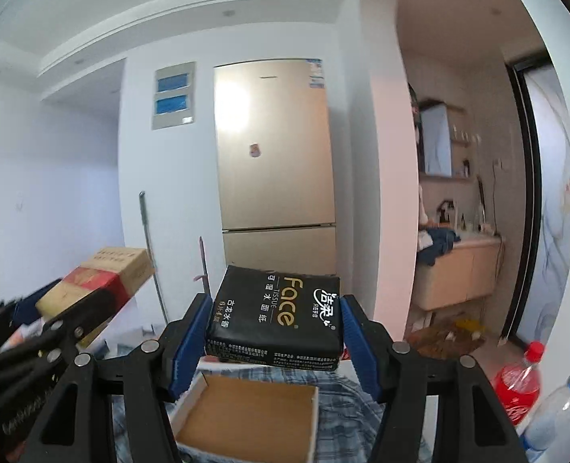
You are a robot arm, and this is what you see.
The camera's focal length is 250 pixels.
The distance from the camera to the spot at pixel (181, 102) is 1.47 meters.
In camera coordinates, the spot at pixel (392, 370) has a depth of 0.07 meters.
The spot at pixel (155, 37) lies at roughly 1.31 meters from the camera.
